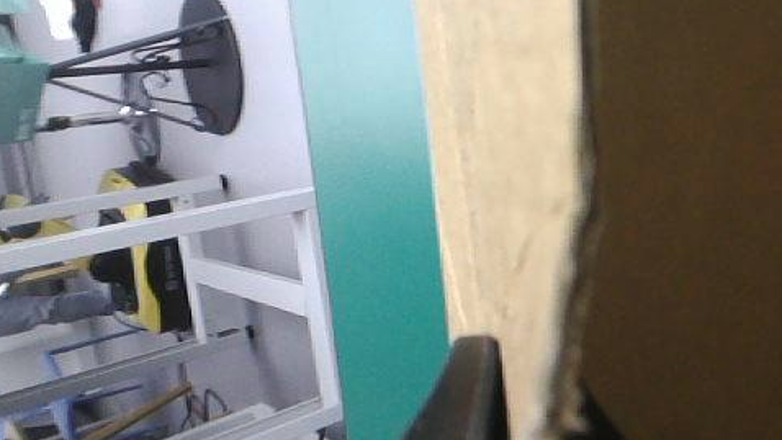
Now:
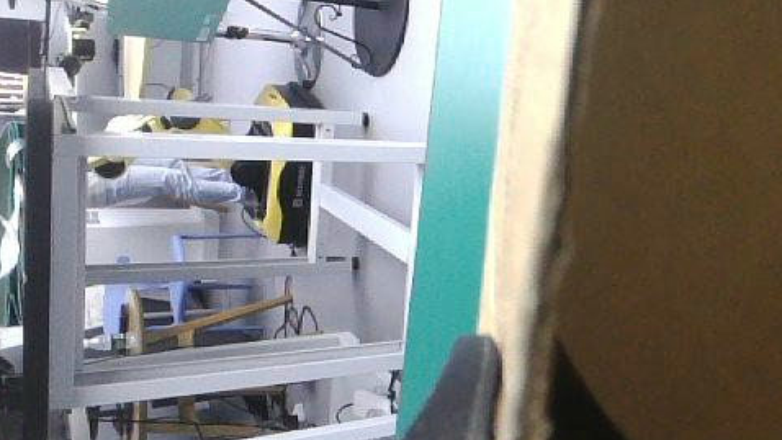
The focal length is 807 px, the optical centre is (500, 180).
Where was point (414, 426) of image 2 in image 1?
on the gripper
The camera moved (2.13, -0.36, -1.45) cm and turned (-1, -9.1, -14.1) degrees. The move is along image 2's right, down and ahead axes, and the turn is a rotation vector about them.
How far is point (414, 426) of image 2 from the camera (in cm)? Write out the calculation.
Same point in image 1: it moves with the camera, so can't triangulate
Estimated depth ≈ 8.9 cm
